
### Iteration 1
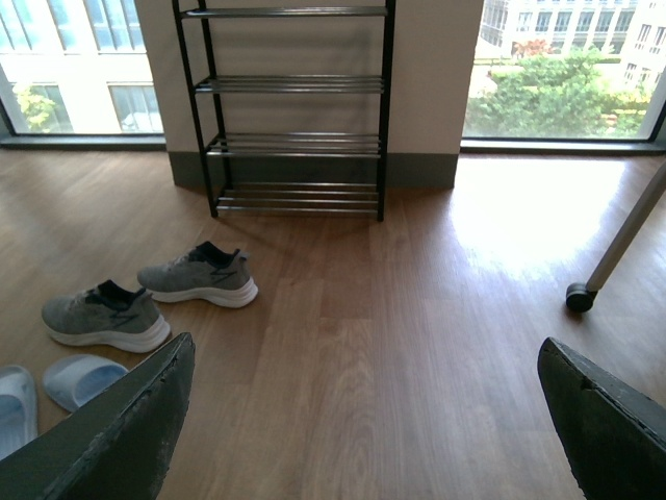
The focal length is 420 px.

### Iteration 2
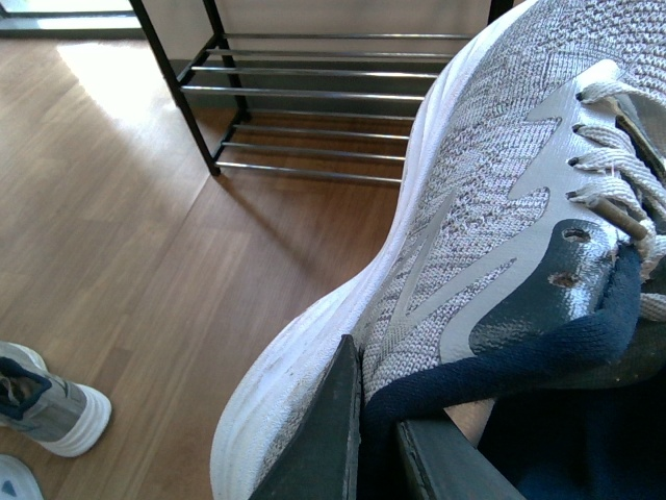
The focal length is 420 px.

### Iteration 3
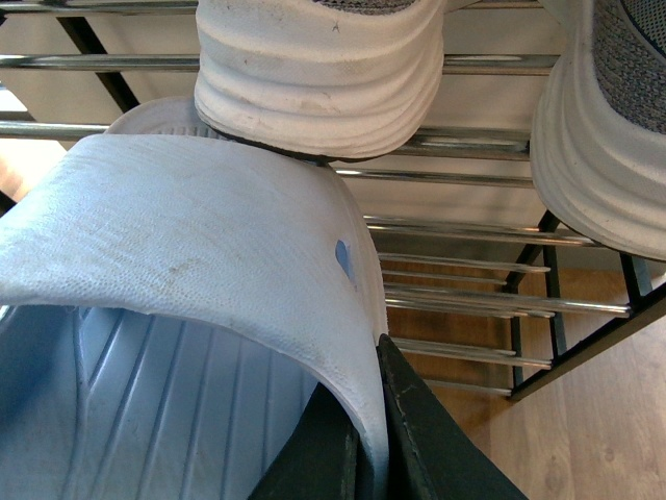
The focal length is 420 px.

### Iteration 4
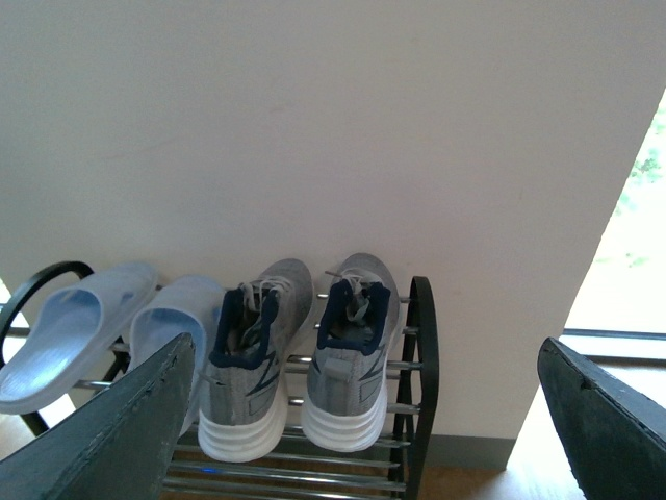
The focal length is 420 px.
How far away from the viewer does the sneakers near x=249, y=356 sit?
0.383 meters.
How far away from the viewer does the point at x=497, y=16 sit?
0.434 meters.
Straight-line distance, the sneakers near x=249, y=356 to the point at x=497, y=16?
0.430 meters.
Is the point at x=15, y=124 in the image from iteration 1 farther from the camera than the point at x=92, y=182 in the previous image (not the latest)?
Yes.
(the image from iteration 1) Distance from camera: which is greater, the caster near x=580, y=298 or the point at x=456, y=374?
The caster near x=580, y=298.
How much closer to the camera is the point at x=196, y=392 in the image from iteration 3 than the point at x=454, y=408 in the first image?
0.544 meters.
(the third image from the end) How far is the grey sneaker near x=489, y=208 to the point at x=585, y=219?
0.019 meters.
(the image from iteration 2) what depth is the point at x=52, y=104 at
1.172 meters.
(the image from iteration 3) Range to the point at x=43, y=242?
0.065 meters.
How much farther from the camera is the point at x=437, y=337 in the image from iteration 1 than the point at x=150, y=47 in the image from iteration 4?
0.325 meters.
